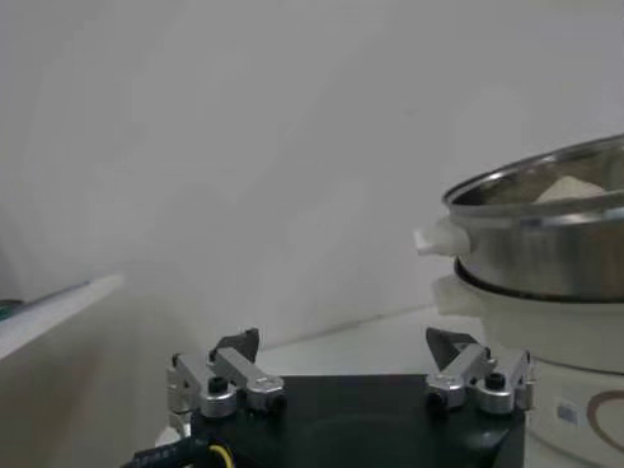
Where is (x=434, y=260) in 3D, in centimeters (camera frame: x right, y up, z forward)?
(20.8, -4.4, 70.7)

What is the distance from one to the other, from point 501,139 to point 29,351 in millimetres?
954

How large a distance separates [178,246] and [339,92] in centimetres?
38.5

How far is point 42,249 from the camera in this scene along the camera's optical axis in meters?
0.78

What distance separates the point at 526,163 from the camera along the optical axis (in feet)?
1.60

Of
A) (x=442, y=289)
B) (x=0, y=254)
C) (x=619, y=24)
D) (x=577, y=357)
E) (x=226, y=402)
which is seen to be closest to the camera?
(x=226, y=402)

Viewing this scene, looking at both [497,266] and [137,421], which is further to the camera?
[137,421]

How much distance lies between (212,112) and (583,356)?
0.62 m

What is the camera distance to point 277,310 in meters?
0.75

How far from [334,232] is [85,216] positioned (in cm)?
44.9

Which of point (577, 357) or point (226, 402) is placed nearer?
point (226, 402)

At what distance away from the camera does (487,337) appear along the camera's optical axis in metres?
0.39

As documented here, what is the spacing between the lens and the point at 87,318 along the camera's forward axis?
79.5cm

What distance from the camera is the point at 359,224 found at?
27.92 inches

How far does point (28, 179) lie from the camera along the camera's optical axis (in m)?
0.76

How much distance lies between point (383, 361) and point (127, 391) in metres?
0.53

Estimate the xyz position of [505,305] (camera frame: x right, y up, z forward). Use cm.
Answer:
(15.6, -5.8, 33.2)

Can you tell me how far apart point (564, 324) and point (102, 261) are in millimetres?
739

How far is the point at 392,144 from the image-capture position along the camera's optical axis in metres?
0.68

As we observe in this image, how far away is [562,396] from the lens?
31.3cm

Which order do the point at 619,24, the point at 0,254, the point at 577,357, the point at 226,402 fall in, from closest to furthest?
the point at 226,402 < the point at 577,357 < the point at 619,24 < the point at 0,254

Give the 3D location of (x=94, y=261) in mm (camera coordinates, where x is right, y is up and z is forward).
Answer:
(-399, -50, 771)

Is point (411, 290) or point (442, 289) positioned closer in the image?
point (442, 289)
